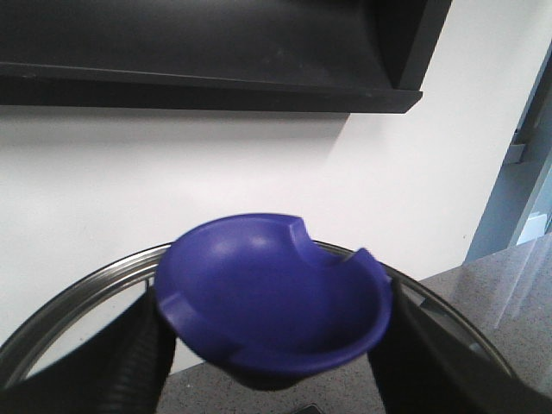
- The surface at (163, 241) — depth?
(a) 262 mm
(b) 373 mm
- b
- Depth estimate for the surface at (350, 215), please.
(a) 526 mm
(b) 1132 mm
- a
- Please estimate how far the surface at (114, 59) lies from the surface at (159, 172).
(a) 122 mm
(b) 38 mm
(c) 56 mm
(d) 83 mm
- a
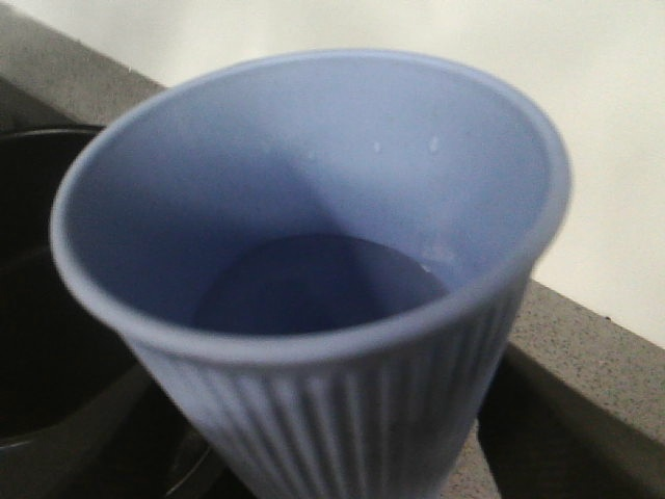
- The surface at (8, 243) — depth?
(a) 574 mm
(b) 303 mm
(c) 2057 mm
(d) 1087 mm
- b
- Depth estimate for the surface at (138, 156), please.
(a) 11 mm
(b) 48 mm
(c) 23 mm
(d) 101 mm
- d
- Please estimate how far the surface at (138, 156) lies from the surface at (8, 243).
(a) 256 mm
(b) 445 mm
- a
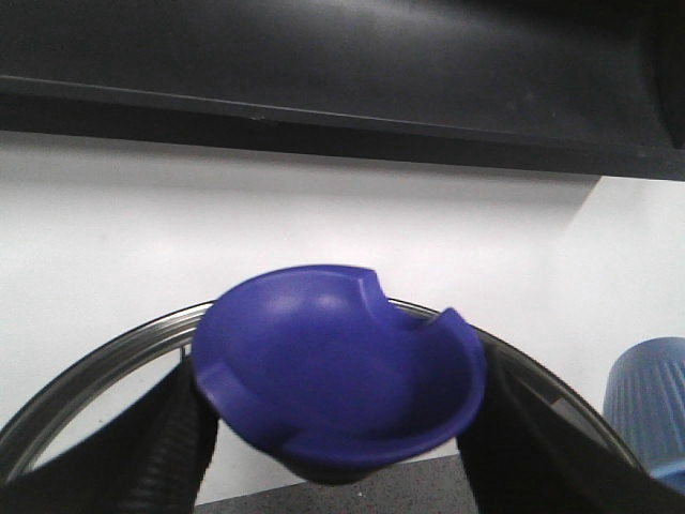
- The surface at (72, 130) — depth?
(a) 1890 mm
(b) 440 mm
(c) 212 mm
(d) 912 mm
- c
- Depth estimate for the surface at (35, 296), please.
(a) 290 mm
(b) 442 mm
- a
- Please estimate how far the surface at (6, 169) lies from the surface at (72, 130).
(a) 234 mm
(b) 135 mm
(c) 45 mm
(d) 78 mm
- d
